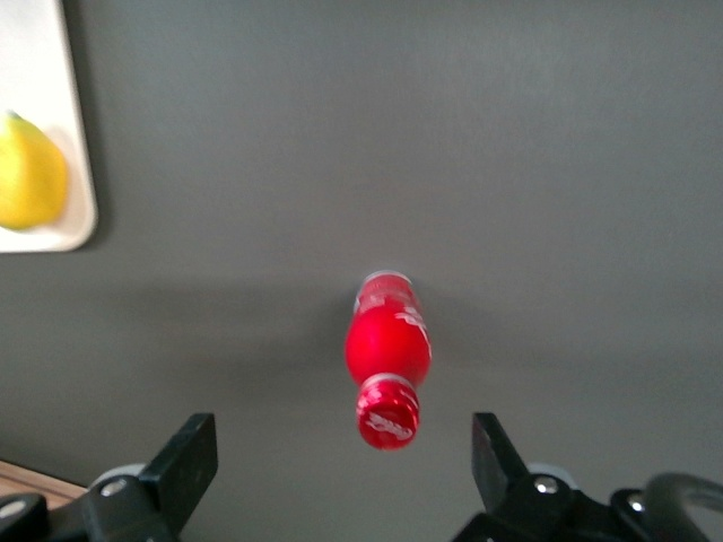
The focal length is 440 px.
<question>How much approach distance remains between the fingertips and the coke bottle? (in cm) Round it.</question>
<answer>Roughly 6 centimetres</answer>
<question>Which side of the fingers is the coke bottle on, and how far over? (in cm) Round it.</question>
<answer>Right by 2 centimetres</answer>
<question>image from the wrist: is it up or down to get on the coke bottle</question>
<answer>Up</answer>
